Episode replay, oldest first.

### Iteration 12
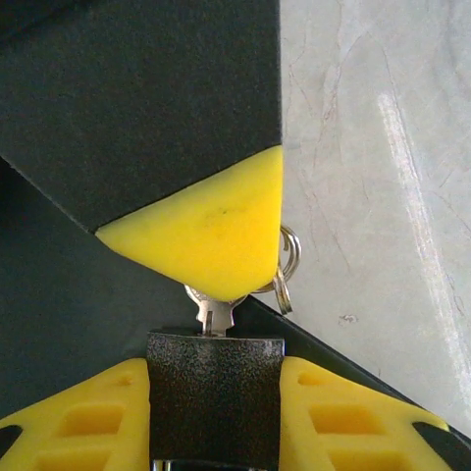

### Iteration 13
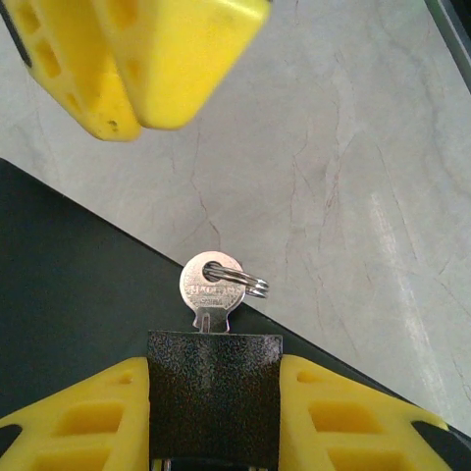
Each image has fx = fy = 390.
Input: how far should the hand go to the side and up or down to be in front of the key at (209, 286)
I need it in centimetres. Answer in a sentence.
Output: The offset is 0.1cm left and 1.9cm up.
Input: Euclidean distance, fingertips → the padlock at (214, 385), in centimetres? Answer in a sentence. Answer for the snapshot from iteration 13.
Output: The fingertips are 0.9cm from the padlock at (214, 385).
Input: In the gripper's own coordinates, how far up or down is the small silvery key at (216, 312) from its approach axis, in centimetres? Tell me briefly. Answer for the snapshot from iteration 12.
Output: 1.3cm up relative to the gripper axis.
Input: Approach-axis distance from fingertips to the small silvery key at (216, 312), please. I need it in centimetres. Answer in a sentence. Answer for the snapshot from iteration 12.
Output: The small silvery key at (216, 312) is 1.0cm ahead.
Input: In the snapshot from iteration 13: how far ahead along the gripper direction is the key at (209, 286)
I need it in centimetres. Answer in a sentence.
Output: It's 1.3cm.
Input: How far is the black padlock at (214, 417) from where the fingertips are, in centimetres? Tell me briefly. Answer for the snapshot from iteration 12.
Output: Looks like 1.1cm.
